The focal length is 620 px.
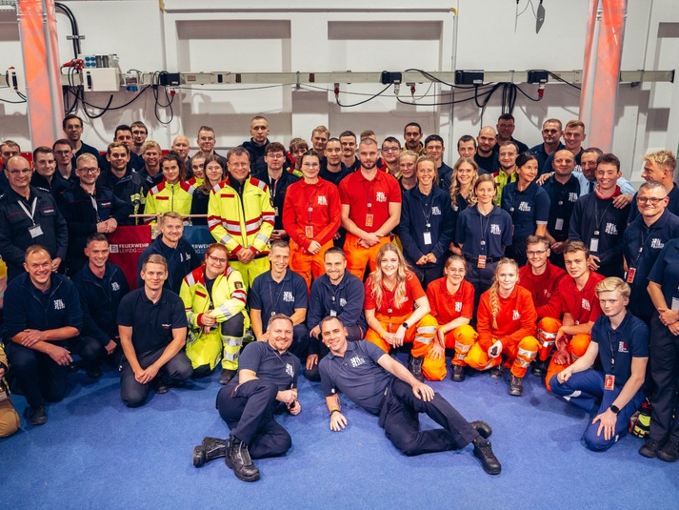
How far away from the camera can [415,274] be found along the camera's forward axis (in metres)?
6.07

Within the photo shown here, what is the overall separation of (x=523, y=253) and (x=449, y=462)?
2.56 meters

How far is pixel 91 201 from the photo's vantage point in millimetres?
6066

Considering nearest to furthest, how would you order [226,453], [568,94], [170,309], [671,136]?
[226,453] < [170,309] < [671,136] < [568,94]

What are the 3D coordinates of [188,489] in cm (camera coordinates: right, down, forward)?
(-102, 157, 415)

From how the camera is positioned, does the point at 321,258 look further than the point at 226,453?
Yes

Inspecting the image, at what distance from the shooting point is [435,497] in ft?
13.5

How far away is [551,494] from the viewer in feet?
13.7

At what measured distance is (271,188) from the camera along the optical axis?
6.42 meters

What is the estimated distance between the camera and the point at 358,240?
6203 mm

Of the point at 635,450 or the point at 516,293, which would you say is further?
the point at 516,293

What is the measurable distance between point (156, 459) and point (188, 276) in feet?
5.59

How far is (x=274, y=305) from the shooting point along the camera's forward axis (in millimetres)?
5548

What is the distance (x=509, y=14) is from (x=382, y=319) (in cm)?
608

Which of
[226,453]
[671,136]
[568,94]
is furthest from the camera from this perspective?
[568,94]

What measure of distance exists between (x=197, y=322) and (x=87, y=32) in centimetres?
591

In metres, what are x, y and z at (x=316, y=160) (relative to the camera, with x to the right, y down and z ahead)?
(-0.22, -0.89, 5.82)

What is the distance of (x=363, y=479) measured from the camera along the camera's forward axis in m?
4.28

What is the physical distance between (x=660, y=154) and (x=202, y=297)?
13.7 ft

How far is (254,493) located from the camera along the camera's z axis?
13.5 feet

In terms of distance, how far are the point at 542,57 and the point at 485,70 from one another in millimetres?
890

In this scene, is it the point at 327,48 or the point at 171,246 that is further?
the point at 327,48

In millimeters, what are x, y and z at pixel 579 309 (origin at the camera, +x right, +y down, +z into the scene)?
(2071, 468, 5467)
